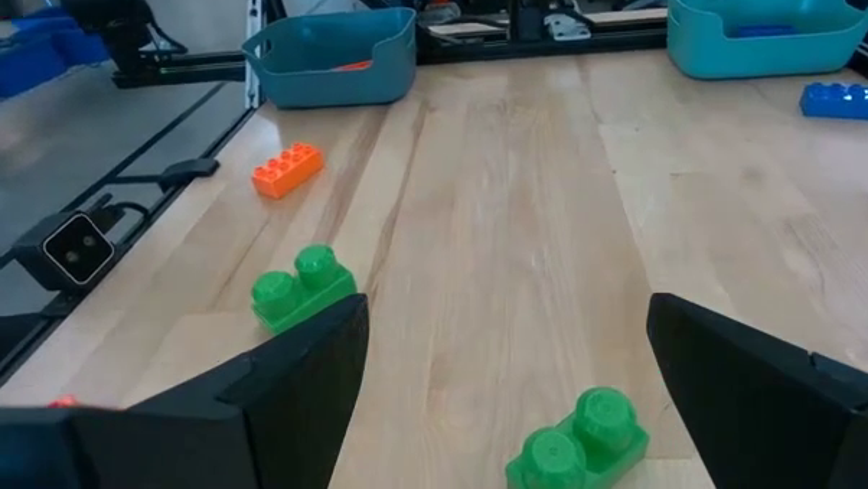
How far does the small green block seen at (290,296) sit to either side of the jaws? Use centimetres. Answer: 11.8 cm left
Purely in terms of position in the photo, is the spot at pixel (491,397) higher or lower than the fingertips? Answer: Lower
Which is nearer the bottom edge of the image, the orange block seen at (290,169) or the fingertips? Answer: The fingertips
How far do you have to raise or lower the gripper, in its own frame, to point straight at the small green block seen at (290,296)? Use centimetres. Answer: 8.1 cm down
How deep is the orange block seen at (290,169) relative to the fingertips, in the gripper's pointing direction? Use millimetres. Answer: 322 mm
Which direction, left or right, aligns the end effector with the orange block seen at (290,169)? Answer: Left
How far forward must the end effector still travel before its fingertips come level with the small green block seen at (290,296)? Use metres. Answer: 0.159 m
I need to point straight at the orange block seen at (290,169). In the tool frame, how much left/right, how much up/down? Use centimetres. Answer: 16.9 cm left, 3.9 cm down
